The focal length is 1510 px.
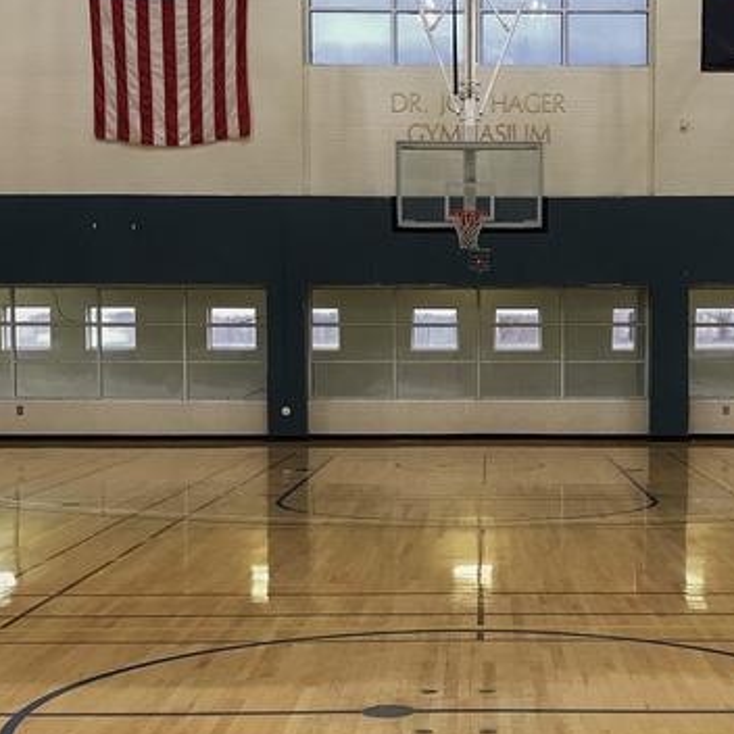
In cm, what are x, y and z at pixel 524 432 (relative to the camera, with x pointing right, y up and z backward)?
(302, -126, -2879)

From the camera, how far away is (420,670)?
365 inches

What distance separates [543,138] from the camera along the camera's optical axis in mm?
28180

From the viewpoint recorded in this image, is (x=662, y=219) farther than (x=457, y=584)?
Yes

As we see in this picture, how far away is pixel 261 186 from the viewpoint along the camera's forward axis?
28.5 metres

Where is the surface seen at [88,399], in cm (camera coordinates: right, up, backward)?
(-532, -64, -2956)

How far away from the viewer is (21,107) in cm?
2874

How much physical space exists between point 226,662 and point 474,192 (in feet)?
59.5

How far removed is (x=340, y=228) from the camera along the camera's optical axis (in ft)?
93.3

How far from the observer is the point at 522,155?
2713cm

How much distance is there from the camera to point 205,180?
28614 mm

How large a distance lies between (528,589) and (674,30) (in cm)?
1801

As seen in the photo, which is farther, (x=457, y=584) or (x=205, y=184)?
(x=205, y=184)

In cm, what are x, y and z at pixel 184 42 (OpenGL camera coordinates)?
(-332, 594, -2847)

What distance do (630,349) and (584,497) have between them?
10.5 metres

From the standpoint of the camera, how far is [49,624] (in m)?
10.9

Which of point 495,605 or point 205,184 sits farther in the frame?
point 205,184

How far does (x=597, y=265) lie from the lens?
92.6 ft

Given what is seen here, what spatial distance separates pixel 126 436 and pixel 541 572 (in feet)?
56.8

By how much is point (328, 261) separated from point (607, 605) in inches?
696

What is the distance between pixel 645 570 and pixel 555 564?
88 cm
